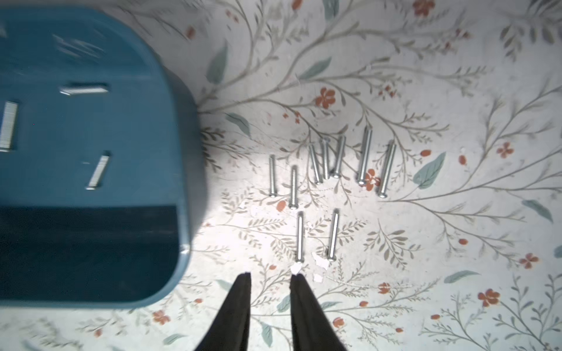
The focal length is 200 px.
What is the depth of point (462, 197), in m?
0.172
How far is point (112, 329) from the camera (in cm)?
21.8
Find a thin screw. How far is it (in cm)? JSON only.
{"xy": [383, 187], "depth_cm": 17.0}
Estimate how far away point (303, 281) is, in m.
0.081
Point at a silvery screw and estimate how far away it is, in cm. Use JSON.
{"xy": [336, 173], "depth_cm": 16.7}
